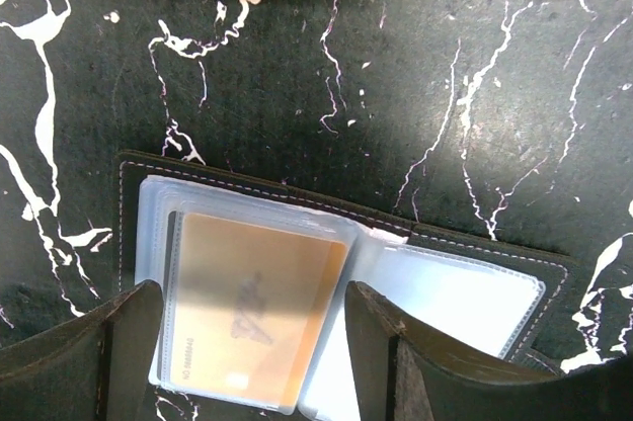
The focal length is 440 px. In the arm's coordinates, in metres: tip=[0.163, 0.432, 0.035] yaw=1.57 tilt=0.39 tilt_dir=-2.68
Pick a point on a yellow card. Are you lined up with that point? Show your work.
Yellow card: at (255, 279)
Going straight down, the gripper lands at: (255, 276)
Error right in the picture ≈ 0.000 m
Error up in the picture ≈ -0.002 m
Picture right, in the arm's axes = (cos(yaw), sin(yaw)) = (cos(1.57), sin(1.57)) = (0.001, 1.000)
Picture up, in the arm's axes = (-sin(yaw), cos(yaw)) = (-1.000, 0.001)
Move = error right × picture right + error up × picture up = 0.000 × (0.001, 1.000) + (-0.002) × (-1.000, 0.001) = (0.002, 0.000) m
New position = tip + move = (0.163, 0.432) + (0.002, 0.000) = (0.165, 0.432) m
Length of the move = √(0.002² + 0.000²) = 0.002 m
Lined up (within 0.02 m)? 0.002 < 0.02, so yes
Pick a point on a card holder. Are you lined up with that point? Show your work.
Card holder: at (202, 217)
Going straight down, the gripper lands at: (255, 276)
Error right in the picture ≈ -0.018 m
Error up in the picture ≈ 0.022 m
Picture right, in the arm's axes = (cos(yaw), sin(yaw)) = (cos(1.57), sin(1.57)) = (0.001, 1.000)
Picture up, in the arm's axes = (-sin(yaw), cos(yaw)) = (-1.000, 0.001)
Move = error right × picture right + error up × picture up = -0.018 × (0.001, 1.000) + 0.022 × (-1.000, 0.001) = (-0.022, -0.018) m
New position = tip + move = (0.163, 0.432) + (-0.022, -0.018) = (0.141, 0.414) m
Length of the move = √((-0.022)² + (-0.018)²) = 0.028 m
Lined up (within 0.02 m)? 0.028 ≥ 0.02, so no
